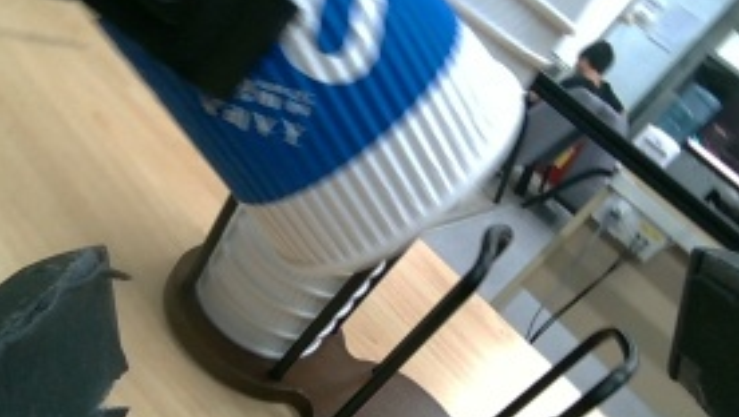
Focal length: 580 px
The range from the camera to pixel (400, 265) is 487 mm.
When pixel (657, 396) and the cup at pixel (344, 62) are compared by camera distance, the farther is pixel (657, 396).
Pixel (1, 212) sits 274 mm from the camera.
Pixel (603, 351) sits 1483 mm from the camera.
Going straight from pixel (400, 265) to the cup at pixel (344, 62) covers 381 mm.
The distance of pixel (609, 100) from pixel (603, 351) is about 2718 mm.
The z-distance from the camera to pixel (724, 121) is 1642 mm.
